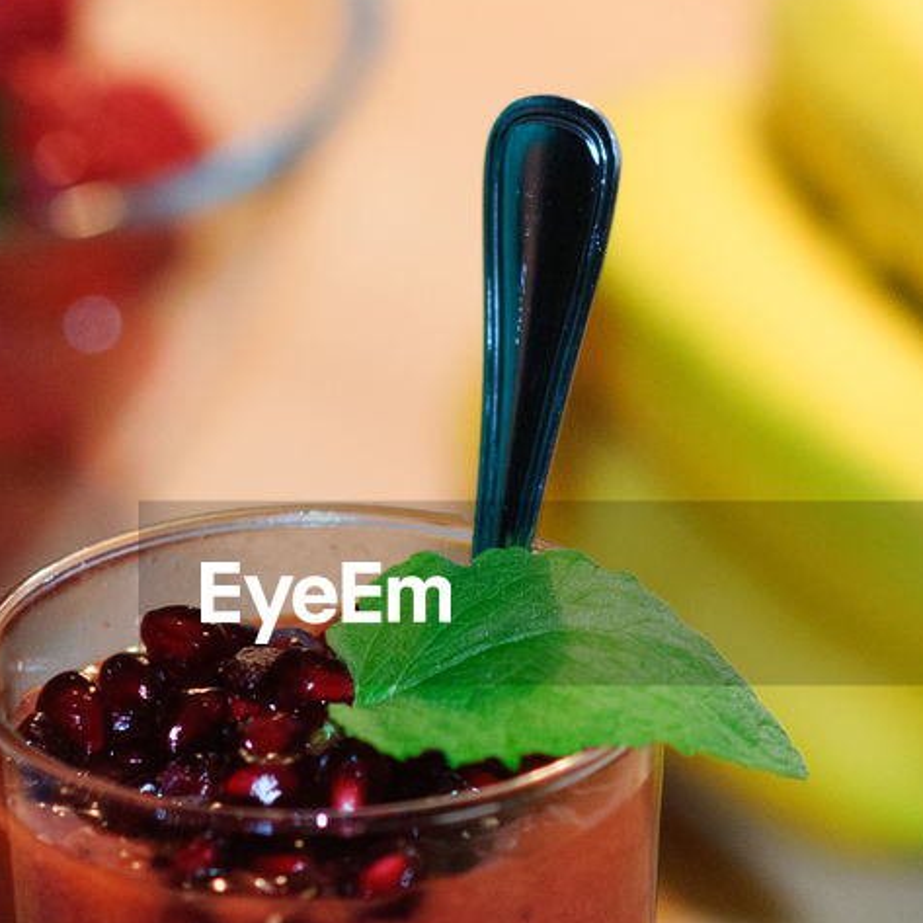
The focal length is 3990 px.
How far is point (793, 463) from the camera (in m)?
0.565
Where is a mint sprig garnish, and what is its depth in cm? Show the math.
Pixel: (547, 670)
Opposite edges: (332, 646), (771, 715)
Size in the image = √((771 - 332)² + (715 - 646)²) = 444 px
Actual size ≈ 4.4 cm
Depth = focal length × actual size / size in the image = 3990 × 4.4 / 444 = 39.5 cm
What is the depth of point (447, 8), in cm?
84.7
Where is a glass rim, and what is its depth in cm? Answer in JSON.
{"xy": [237, 810], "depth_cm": 38.5}
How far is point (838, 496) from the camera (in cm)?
56.1
